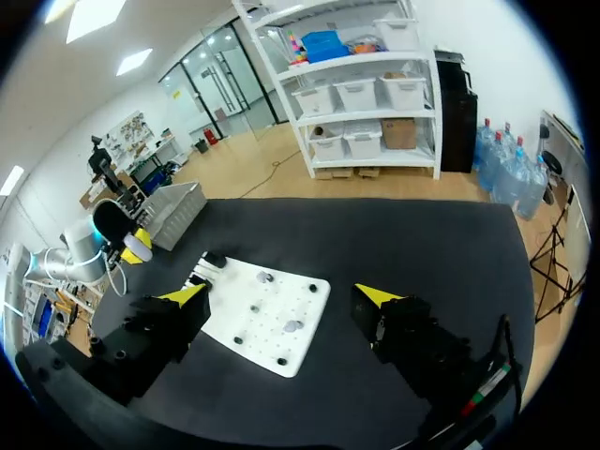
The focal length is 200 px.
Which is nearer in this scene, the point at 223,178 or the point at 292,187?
the point at 292,187

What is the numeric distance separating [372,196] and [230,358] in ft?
4.823

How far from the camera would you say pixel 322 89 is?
1.205 meters

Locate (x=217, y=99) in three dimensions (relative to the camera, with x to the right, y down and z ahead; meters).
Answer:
(-1.520, -2.590, 3.572)

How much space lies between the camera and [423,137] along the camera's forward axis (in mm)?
1454

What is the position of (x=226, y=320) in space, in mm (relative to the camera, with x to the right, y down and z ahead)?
(-105, 175, 298)

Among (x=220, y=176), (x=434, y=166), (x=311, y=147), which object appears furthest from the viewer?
(x=220, y=176)

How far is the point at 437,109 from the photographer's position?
90.8 centimetres

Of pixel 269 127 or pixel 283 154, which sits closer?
pixel 283 154

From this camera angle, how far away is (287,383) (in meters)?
0.200

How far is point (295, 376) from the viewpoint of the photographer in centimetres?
20.5

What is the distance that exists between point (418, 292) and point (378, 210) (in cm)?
18.1

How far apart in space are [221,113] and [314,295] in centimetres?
458.4

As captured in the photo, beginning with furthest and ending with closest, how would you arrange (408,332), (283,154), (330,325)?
(283,154)
(330,325)
(408,332)

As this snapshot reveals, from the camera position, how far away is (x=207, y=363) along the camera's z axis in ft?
0.817

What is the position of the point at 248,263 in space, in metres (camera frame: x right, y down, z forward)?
(-0.075, 0.088, 0.372)

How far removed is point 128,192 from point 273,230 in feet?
8.564

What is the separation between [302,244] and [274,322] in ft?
0.511

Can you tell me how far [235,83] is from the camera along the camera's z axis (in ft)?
8.362

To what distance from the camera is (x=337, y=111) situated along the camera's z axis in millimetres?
1323

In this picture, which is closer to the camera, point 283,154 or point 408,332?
point 408,332

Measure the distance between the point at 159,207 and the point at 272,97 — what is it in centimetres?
336.0

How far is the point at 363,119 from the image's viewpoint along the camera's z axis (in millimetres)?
1458
